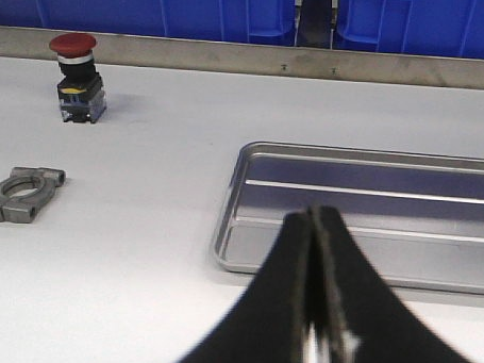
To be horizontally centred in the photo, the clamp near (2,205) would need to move right.
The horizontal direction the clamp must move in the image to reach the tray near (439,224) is right.
